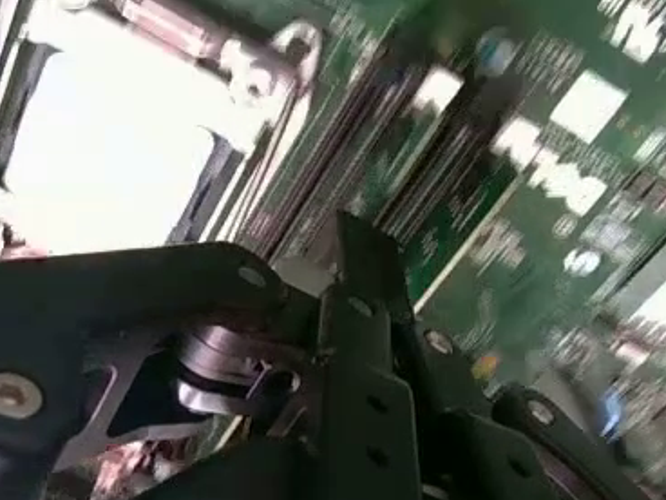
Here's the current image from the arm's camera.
Estimate the distance that separates pixel (100, 73) and pixel (64, 144). Answer in cm. A rough figure will do.
Answer: about 2 cm
Estimate the distance that separates pixel (174, 399) and pixel (123, 234). Answer in cm. A rough figure will do.
Answer: about 9 cm
How far does pixel (313, 480) lie from the point of view of this shot, in cm? A rough figure will do.
Answer: about 8 cm
camera to pixel (123, 234) distance pls
Answer in cm. A rough figure will do.
Answer: about 19 cm
How far is pixel (475, 480) from where the picture was taken, in cm? A rough figure will do.
Answer: about 9 cm
For this photo, is pixel (174, 399) or pixel (64, 144) closer to the camera?
Answer: pixel (174, 399)
